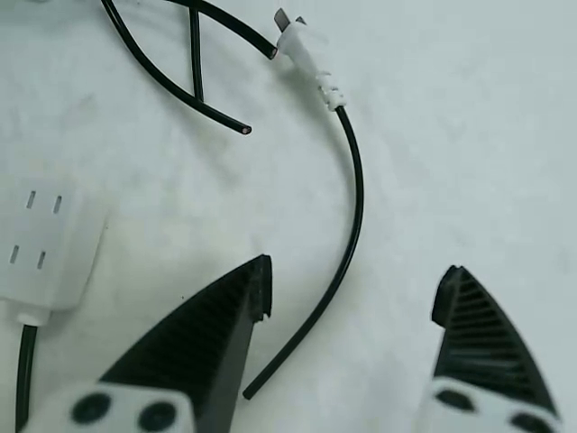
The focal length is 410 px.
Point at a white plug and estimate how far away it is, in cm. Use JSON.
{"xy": [299, 42], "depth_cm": 16.1}
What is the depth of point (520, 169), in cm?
16.7
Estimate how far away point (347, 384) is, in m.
0.153
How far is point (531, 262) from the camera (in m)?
0.158
